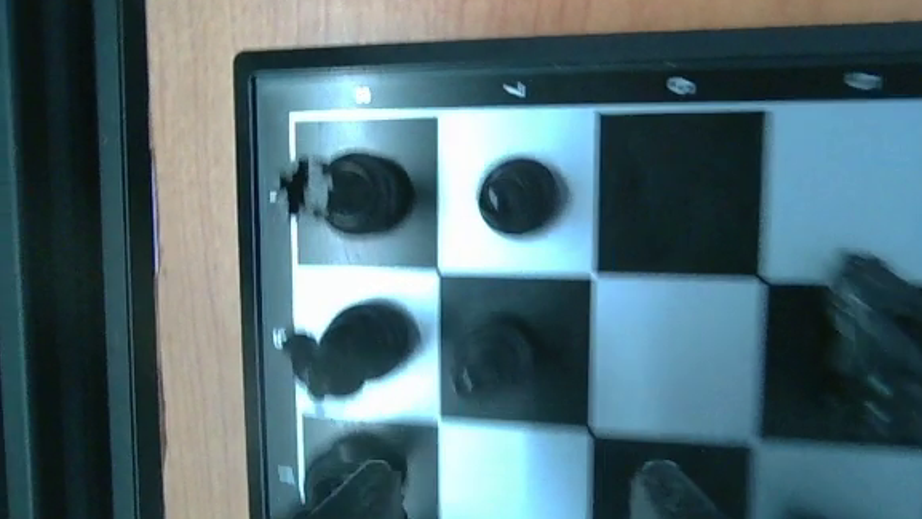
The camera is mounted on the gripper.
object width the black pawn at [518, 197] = 0.016 m
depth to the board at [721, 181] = 0.116 m
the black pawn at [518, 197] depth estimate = 0.117 m
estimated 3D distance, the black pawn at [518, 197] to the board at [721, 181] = 0.038 m
